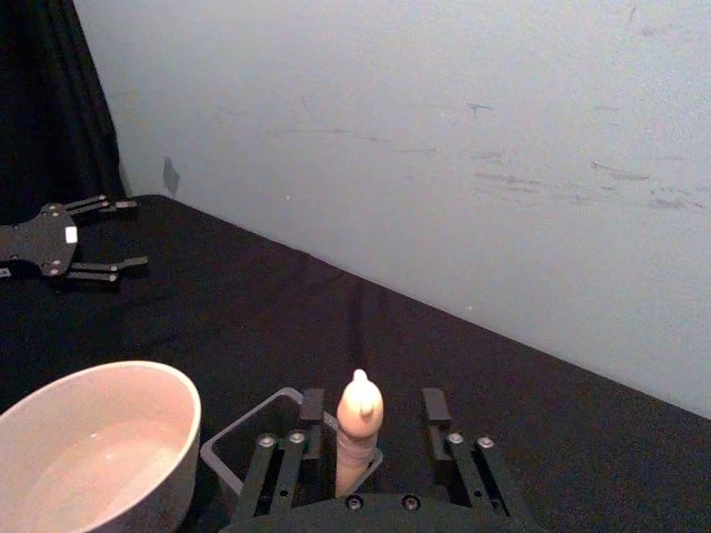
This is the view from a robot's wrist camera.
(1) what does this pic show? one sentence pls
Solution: A robot gripper is positioned around an upright peach-colored object on a black-covered table, with a bowl and a dark bin close by and a second gripper off to the left.
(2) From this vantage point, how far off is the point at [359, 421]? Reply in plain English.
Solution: The camera's distance to the point at [359, 421] comes out to 156 mm.
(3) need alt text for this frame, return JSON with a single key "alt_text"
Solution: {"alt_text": "Robot gripper view of a pale round-topped object between open fingers, beside a light bowl and a dark container on black cloth"}
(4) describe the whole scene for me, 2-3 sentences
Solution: A wrist camera looks over a surface covered in black cloth, with a pale wall marked by dark scuffs behind it. The gripper's two dark fingers are open around a pale, peach-colored object with a rounded top, next to a dark open container and a light pinkish bowl. Another black gripper reaches in from the left, near a black curtain.
